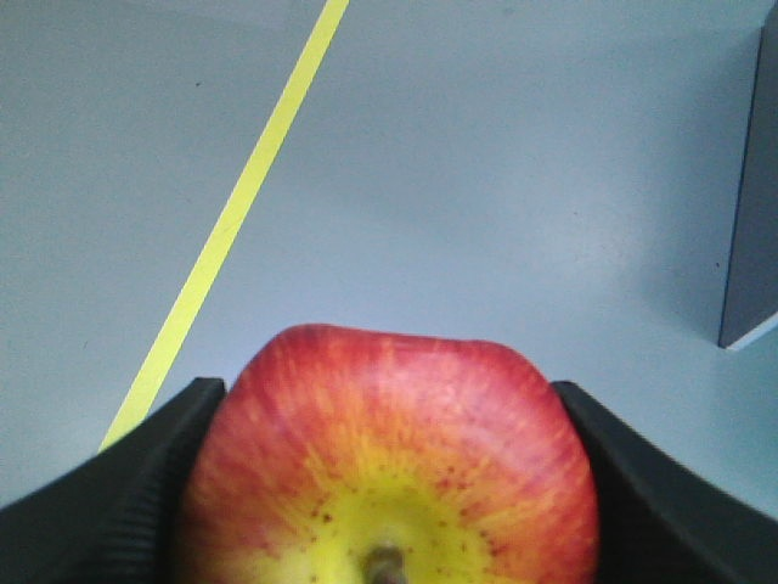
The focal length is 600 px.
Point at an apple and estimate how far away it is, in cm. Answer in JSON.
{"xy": [368, 456], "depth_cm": 9.1}
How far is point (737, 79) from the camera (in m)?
1.295
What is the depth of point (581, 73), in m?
1.344
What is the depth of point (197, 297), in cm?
121.9
